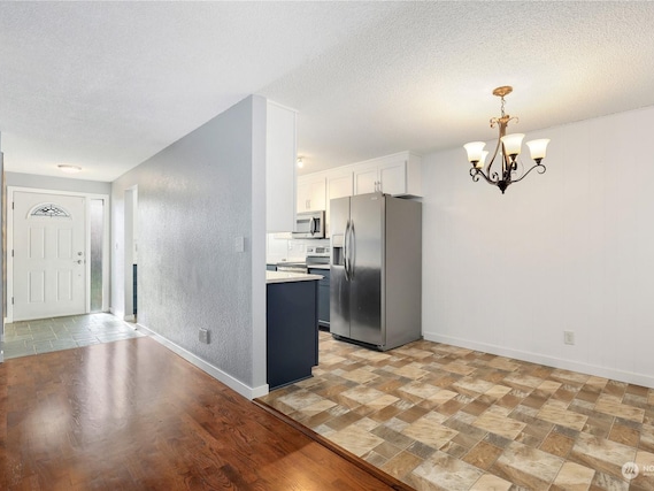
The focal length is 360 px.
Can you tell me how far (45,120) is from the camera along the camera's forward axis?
136 inches

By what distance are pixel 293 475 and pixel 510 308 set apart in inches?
114

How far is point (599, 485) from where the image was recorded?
5.66ft

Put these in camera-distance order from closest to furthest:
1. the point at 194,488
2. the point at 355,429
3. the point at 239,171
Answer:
the point at 194,488, the point at 355,429, the point at 239,171

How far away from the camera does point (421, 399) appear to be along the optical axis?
2.74m

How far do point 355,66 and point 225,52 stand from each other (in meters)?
0.82

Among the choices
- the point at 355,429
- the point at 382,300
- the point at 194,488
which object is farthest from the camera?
the point at 382,300

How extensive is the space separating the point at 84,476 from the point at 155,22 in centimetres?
239

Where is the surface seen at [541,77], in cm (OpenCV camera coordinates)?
(149, -117, 246)

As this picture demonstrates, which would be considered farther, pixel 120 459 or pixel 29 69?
pixel 29 69

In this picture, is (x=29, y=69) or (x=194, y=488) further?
(x=29, y=69)

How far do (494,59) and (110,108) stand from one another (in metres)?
3.05

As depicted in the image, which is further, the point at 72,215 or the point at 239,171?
the point at 72,215

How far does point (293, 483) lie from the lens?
182 centimetres

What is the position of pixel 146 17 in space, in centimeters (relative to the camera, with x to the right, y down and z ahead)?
(-93, -118, 191)

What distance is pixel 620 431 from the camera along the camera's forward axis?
2.22 m

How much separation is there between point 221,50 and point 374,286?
2.76 metres

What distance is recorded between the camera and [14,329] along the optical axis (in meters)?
5.24

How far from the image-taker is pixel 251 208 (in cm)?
284

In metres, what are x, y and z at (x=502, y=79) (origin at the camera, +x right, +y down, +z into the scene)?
(1.24, -1.16, 2.50)

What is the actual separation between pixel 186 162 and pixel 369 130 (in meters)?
1.94

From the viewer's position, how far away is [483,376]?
10.6 feet

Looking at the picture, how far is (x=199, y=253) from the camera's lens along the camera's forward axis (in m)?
3.60
